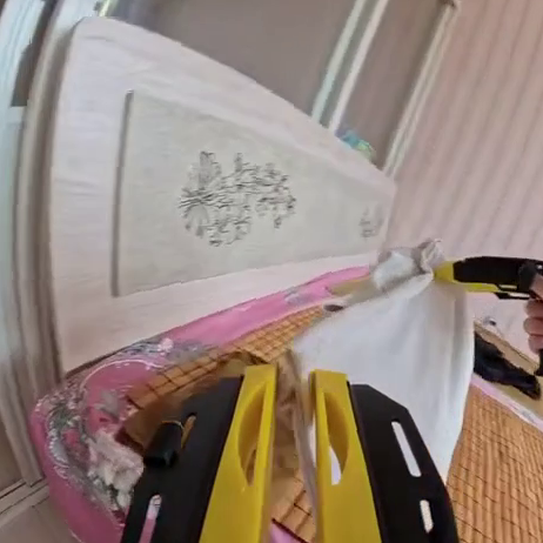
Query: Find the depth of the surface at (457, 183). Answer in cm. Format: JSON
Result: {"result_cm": 194}
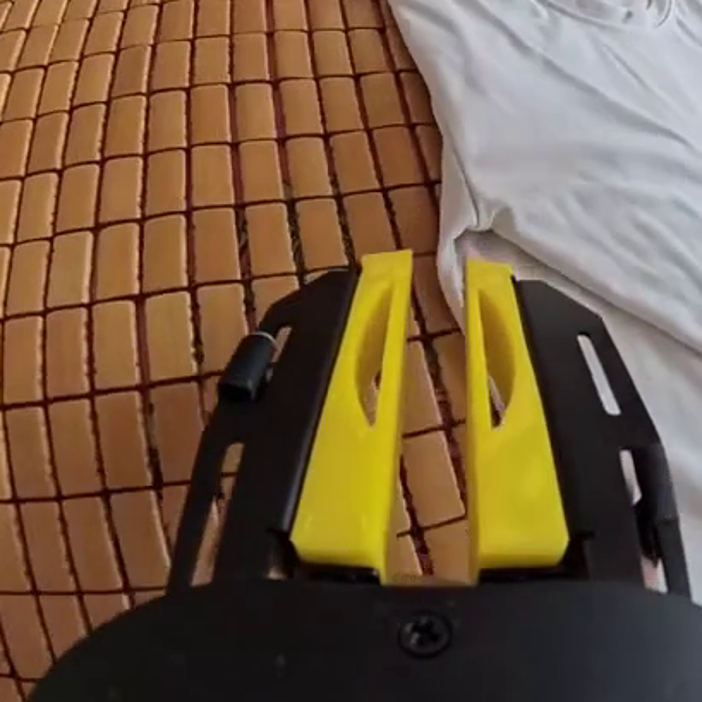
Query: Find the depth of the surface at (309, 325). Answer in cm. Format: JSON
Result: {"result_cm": 10}
